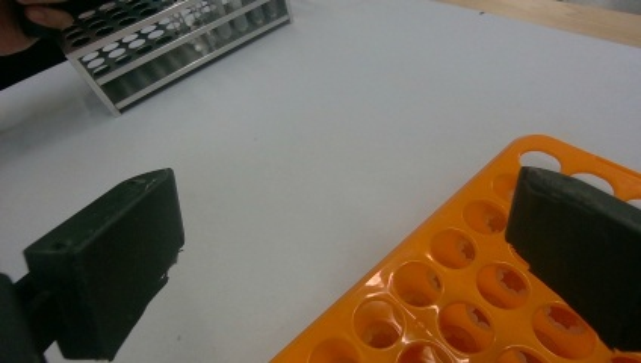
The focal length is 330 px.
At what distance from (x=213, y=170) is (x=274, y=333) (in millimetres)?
144

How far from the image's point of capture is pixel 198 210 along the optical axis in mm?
244

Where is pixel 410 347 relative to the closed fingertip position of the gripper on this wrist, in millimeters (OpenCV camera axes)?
(24, 54, 6)

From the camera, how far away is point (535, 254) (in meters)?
0.075

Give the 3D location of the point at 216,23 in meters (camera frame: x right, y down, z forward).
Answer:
(-0.115, -0.176, 0.365)

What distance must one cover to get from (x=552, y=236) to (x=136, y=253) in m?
0.089

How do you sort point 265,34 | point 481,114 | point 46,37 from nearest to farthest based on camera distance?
point 481,114 → point 46,37 → point 265,34

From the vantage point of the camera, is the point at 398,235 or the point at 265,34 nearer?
the point at 398,235

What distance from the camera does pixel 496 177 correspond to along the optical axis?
6.28 inches

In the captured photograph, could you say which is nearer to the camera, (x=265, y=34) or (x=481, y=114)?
(x=481, y=114)

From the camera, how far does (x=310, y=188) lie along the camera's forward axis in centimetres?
23.9

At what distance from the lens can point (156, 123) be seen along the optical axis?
1.075 feet

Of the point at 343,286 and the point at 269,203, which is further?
the point at 269,203

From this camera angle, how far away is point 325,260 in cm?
20.0

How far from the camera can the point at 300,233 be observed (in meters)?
0.216

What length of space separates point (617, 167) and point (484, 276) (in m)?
0.085

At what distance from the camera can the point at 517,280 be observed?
0.422 feet

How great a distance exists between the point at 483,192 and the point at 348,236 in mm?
85

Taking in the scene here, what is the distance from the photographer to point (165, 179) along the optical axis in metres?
0.080

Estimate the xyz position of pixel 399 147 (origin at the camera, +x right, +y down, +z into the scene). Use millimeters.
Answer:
(61, -26, 250)

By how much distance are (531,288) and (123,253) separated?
0.135 meters

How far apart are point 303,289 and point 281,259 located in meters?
0.025

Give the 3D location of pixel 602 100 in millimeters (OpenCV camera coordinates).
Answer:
(211, -60, 243)

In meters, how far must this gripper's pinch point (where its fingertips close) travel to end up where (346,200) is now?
0.115

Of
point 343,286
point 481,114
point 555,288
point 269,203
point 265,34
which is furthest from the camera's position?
point 265,34

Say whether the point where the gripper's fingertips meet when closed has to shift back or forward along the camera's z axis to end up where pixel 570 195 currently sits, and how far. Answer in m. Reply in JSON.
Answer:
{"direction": "back", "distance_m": 0.046}

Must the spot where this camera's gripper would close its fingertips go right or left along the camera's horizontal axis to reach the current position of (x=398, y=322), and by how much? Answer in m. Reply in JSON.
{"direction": "right", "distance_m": 0.021}
